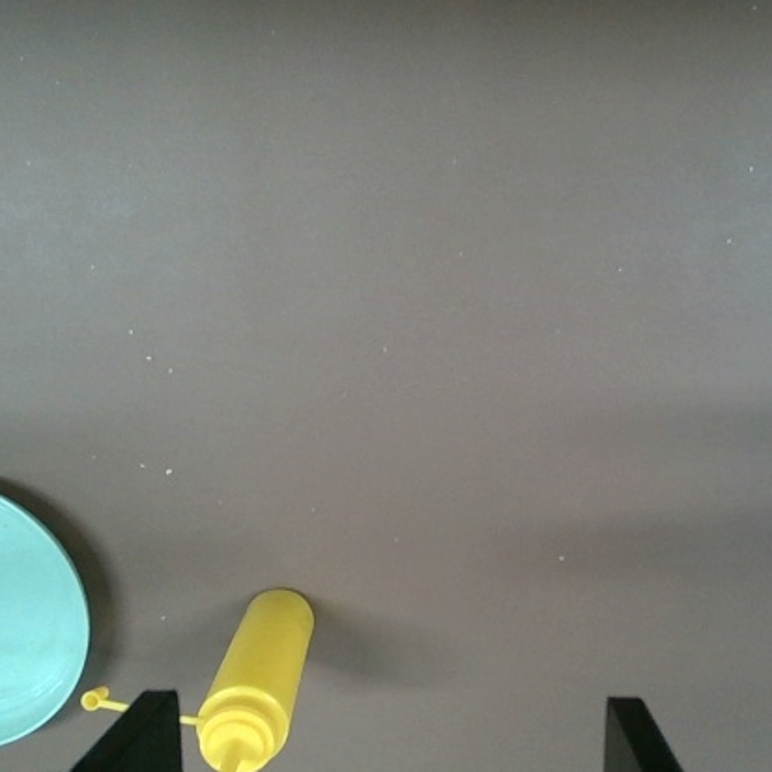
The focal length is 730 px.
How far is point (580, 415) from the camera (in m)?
0.48
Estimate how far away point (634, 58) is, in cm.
44.2
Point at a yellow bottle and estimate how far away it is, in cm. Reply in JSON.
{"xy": [245, 714], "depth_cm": 36.5}
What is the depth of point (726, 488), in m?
0.50
